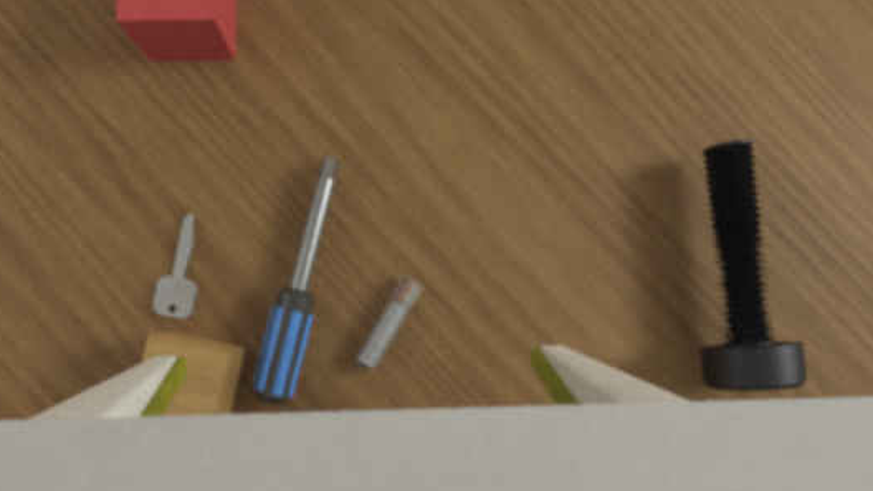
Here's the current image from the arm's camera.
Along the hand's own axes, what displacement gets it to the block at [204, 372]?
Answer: left: 62 mm / down: 55 mm / forward: 112 mm
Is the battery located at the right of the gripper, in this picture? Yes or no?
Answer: yes
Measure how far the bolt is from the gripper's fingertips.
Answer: ~211 mm
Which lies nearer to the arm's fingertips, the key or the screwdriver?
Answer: the screwdriver
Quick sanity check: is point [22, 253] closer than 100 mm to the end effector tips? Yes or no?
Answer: no
